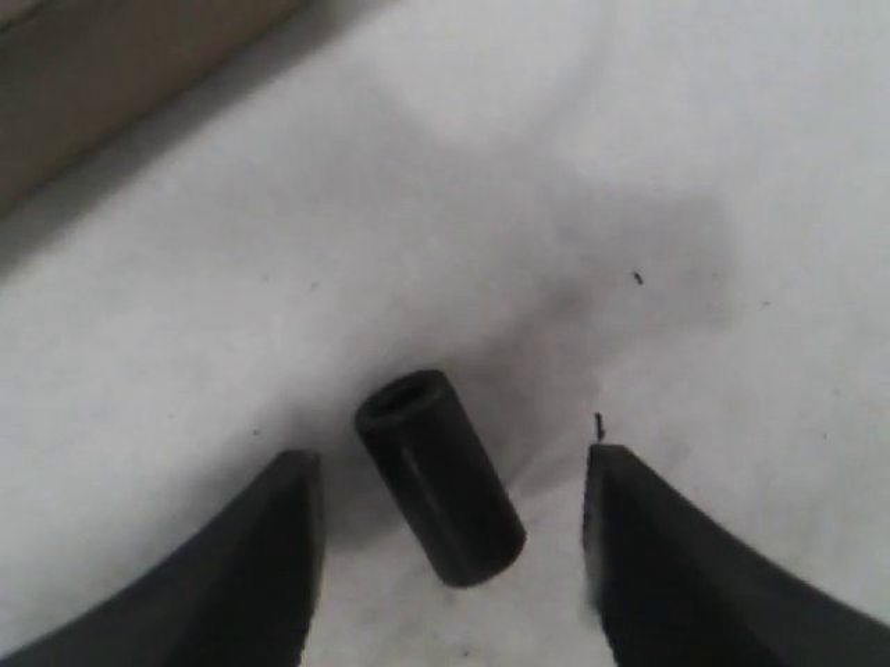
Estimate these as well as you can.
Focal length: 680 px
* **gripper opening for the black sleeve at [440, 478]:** 0.019m
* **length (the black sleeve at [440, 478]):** 0.039m
